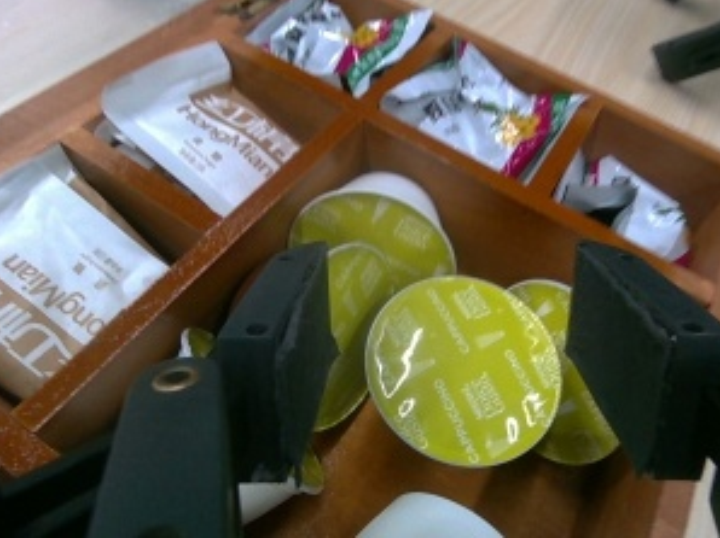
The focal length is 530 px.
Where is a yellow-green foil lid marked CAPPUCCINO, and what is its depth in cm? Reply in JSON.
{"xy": [462, 365], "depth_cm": 13.9}
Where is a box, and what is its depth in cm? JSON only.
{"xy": [515, 232], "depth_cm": 16.9}
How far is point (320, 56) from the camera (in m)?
0.194
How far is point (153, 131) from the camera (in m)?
0.159
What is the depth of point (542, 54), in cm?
29.7
